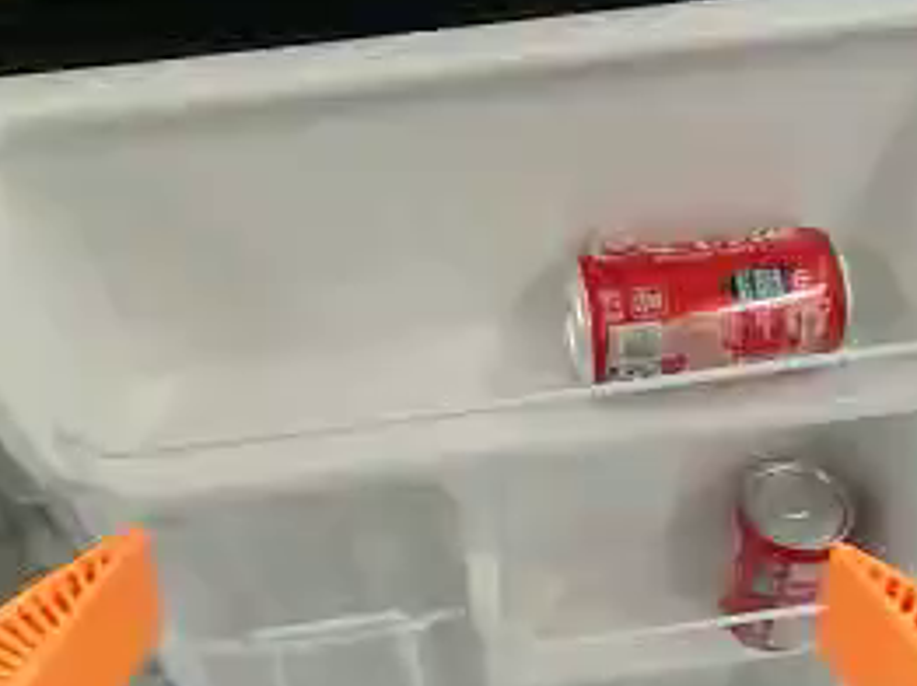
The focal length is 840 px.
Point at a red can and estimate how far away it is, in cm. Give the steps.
Position in the image: (719, 302)
Edges: (583, 318), (844, 291)
Size in pixels = sqrt((844 - 583)^2 + (318 - 291)^2) = 262 px
Real size: about 9.8 cm
Distance = focal length * real size / size in pixels = 840 * 9.8 / 262 = 31.4 cm
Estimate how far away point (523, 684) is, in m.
0.445
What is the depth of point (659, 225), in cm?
31.9
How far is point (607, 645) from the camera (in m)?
0.443
